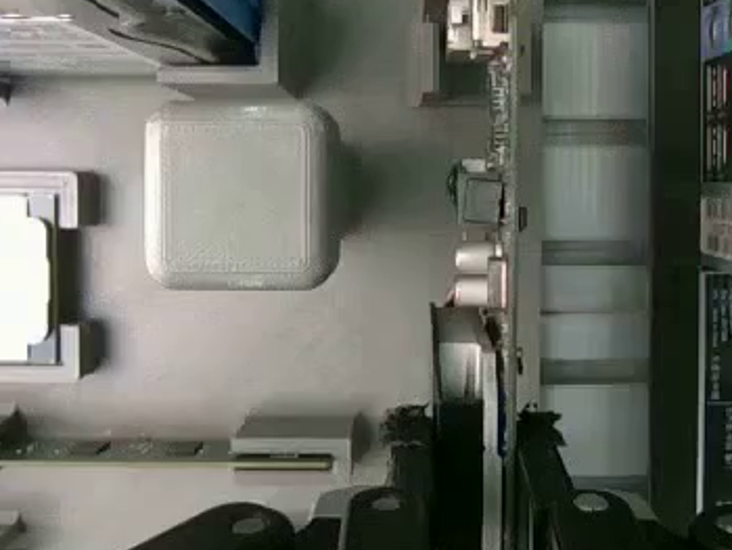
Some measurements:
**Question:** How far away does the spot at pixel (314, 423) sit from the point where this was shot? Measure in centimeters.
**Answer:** roughly 26.0 centimeters

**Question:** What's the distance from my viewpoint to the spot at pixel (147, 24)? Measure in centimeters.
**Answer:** roughly 17.1 centimeters

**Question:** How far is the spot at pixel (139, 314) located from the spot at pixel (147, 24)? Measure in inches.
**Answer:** roughly 4.7 inches

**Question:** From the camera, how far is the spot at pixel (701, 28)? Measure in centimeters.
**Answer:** roughly 23.4 centimeters

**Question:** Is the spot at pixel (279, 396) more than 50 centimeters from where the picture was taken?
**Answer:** no

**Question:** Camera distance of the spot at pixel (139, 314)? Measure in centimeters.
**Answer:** roughly 26.6 centimeters

